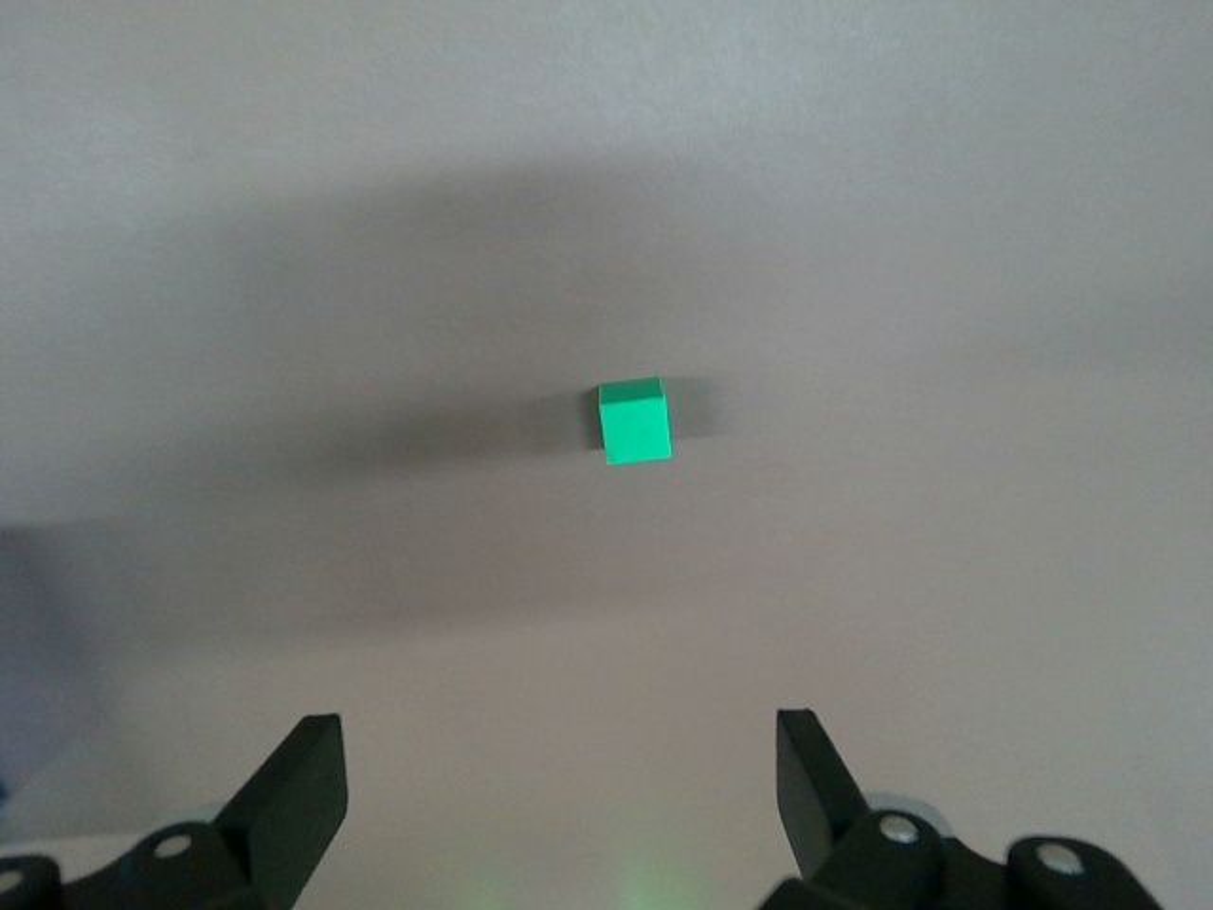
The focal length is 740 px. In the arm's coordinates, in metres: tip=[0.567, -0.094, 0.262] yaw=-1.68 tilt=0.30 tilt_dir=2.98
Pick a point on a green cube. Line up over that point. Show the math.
Green cube: pixel (633, 408)
Where the gripper would land: (593, 374)
Offset right in the image ≈ 0.022 m
Offset up in the image ≈ -0.008 m
Image right, in the arm's axes = (cos(yaw), sin(yaw)) = (cos(-1.68), sin(-1.68)) = (-0.109, -0.994)
Image up, in the arm's axes = (-sin(yaw), cos(yaw)) = (0.994, -0.109)
Move = offset right × image right + offset up × image up = 0.022 × (-0.109, -0.994) + (-0.008) × (0.994, -0.109) = (-0.010, -0.021) m
Goal = tip + move = (0.567, -0.094) + (-0.010, -0.021) = (0.557, -0.115) m
Length of the move = √((-0.010)² + (-0.021)²) = 0.023 m
Lined up before moving (within 0.02 m)? 0.023 ≥ 0.02, so no
